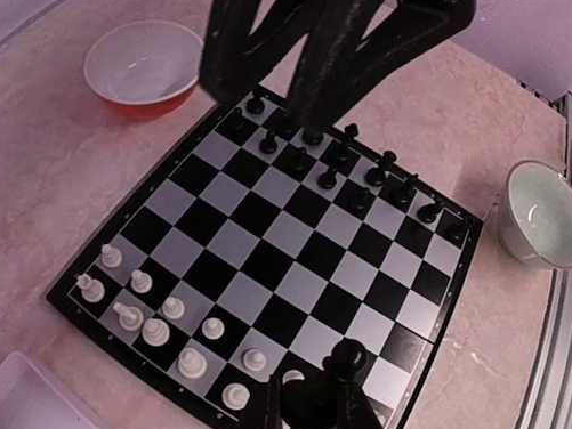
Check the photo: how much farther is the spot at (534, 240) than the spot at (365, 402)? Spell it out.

eleven inches

